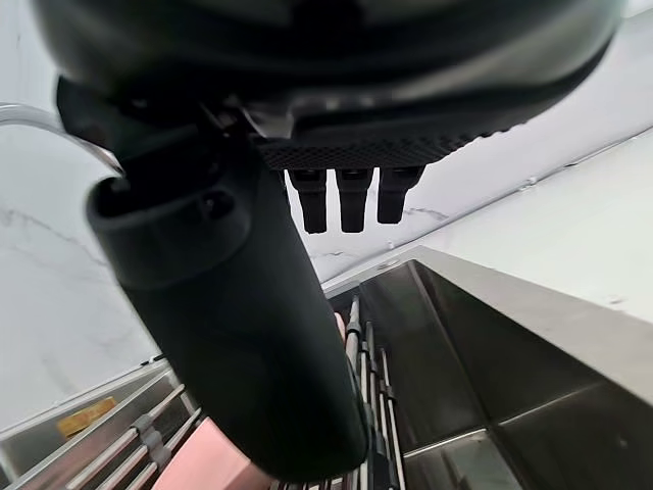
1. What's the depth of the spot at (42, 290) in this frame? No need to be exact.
Approximately 0.53 m
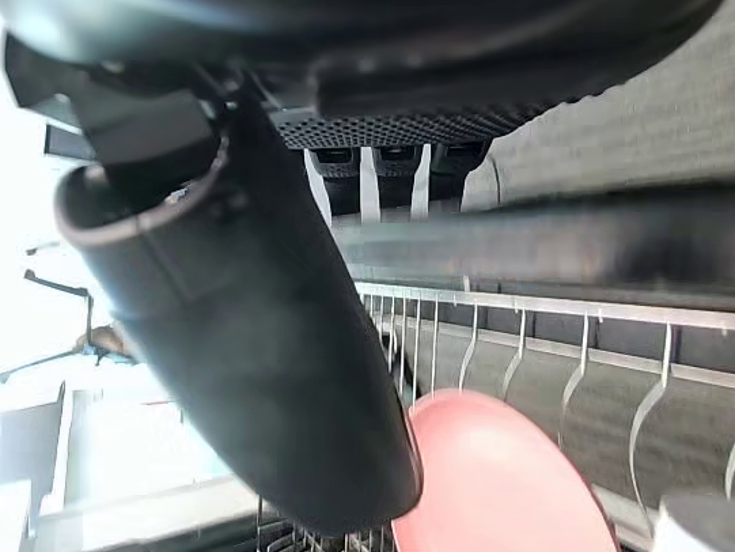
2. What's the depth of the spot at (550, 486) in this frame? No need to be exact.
Approximately 0.25 m
